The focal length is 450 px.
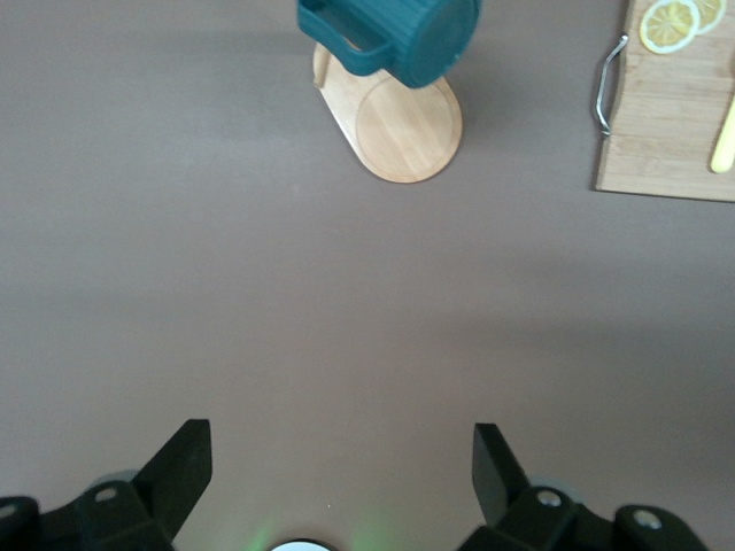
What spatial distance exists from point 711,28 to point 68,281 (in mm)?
861

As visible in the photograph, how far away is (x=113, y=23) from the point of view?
1.808 feet

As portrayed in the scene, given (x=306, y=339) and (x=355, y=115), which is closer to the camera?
(x=355, y=115)

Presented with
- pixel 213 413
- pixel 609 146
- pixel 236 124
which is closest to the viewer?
pixel 609 146

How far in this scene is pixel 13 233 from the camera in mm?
611

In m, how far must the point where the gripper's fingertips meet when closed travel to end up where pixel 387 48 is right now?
0.238

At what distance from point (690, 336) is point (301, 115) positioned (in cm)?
58.1

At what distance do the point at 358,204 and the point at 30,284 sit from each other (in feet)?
1.574

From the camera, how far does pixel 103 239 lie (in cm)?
60.5

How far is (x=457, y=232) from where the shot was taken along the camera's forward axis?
573mm

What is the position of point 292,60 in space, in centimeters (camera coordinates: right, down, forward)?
(-9.7, -27.2, 54.6)

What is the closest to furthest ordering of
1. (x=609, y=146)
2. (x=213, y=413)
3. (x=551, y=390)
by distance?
(x=609, y=146) < (x=551, y=390) < (x=213, y=413)

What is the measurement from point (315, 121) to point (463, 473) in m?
0.525

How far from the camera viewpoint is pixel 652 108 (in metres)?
0.514

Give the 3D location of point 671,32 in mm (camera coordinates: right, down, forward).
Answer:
(335, -276, 493)

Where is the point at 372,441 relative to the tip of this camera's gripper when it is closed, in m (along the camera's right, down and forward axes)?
(0.013, 0.169, 0.473)

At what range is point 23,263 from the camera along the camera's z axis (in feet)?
2.031

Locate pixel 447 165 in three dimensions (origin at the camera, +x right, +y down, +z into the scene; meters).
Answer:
(0.095, -0.144, 0.558)

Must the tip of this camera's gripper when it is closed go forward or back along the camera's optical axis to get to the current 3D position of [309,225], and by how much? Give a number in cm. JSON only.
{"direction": "forward", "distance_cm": 42.0}

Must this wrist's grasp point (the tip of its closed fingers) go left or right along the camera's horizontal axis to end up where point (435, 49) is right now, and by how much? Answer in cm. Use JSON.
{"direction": "right", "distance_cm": 5.4}

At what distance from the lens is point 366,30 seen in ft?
0.933

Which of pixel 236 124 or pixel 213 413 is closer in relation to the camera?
pixel 236 124

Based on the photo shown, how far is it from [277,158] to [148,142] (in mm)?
172

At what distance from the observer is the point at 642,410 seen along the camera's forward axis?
602 millimetres

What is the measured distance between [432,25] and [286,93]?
0.322 meters

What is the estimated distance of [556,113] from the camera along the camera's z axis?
0.538 metres

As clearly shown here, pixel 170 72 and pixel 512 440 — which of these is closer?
pixel 170 72
